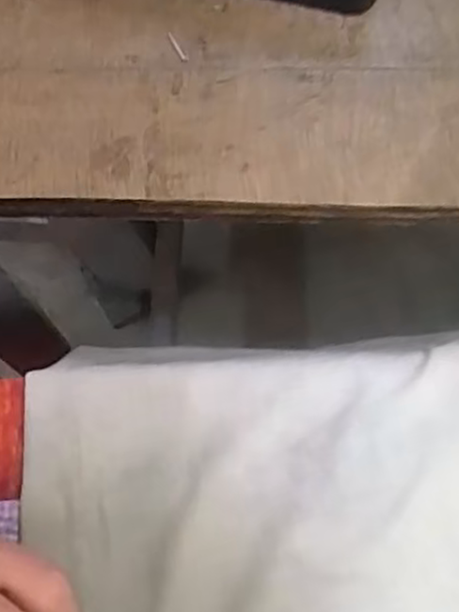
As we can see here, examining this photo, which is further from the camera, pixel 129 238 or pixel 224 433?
pixel 129 238

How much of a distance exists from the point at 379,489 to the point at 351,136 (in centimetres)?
11.6

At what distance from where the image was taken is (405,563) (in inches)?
8.94

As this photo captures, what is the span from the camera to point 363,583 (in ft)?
0.740

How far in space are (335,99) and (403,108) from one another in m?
0.024

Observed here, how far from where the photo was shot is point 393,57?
25.3 centimetres

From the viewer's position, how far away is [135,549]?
229 millimetres

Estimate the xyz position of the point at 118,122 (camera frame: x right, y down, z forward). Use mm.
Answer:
(-39, -65, 248)

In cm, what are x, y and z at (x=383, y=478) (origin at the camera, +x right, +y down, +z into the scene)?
(4.8, 5.3, 23.4)

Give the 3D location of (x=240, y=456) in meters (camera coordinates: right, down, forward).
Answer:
(0.003, 0.048, 0.239)

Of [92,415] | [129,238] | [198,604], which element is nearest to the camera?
[198,604]

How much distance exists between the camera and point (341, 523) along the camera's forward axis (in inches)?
9.06

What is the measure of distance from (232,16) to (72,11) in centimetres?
6.2

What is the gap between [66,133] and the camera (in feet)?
0.812

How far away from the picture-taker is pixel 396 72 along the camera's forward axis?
25.1 cm

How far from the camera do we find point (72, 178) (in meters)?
0.242

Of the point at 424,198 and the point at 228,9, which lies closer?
the point at 424,198

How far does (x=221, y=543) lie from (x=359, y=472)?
48 millimetres

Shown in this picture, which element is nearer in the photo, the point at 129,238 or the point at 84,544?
the point at 84,544

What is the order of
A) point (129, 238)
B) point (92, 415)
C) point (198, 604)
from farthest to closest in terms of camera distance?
point (129, 238) > point (92, 415) > point (198, 604)

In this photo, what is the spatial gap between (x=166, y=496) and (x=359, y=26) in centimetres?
17.8

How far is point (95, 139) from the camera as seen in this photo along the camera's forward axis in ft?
0.809

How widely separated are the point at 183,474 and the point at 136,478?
0.015m
